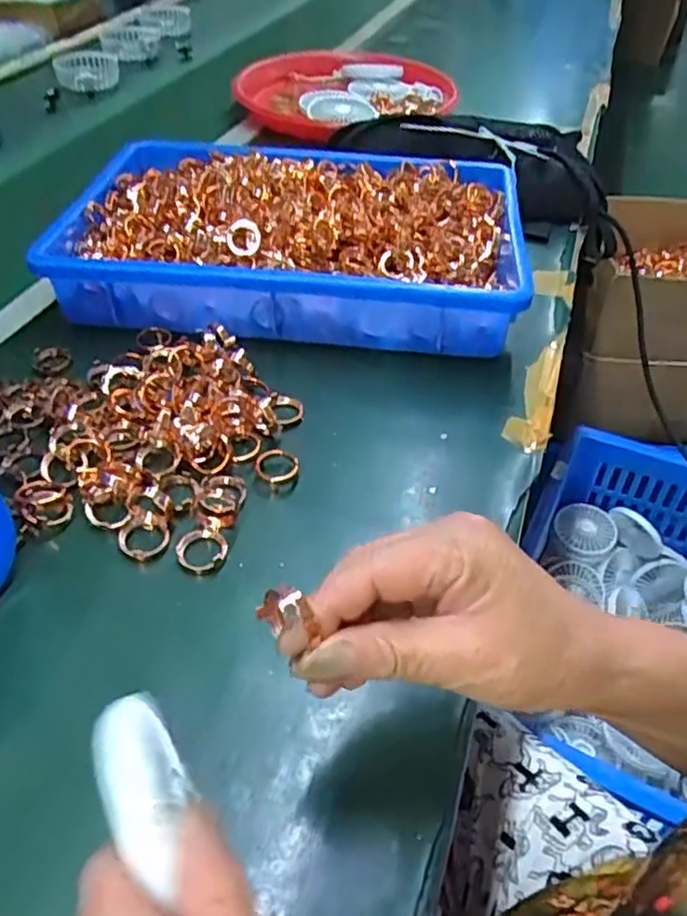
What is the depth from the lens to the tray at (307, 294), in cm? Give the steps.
Edges: (28, 250), (533, 291)
Physical size parallel to the image plane: about 41.9 cm
Size in pixels = sqrt((533 - 28)^2 + (291 - 250)^2) = 507 px
Focal length: about 680 px
Depth = focal length * physical size / size in pixels = 680 * 41.9 / 507 = 56.2 cm
